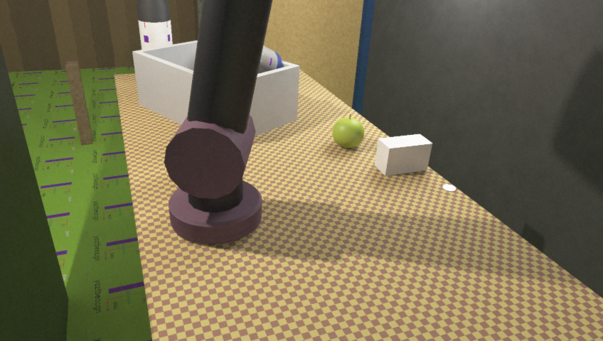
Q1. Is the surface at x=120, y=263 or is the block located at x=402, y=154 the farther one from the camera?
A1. the surface at x=120, y=263

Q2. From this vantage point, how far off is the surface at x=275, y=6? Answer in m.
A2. 1.953 m

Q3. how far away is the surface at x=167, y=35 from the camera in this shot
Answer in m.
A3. 1.125 m

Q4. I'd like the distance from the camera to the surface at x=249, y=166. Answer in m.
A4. 0.794 m

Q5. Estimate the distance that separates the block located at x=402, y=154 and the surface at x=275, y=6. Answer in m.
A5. 1.386 m

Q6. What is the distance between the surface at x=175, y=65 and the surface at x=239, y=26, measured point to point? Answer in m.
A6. 0.445 m

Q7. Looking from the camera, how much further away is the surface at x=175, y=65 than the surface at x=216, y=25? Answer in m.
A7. 0.402 m

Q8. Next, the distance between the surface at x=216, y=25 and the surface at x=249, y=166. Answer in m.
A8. 0.339 m

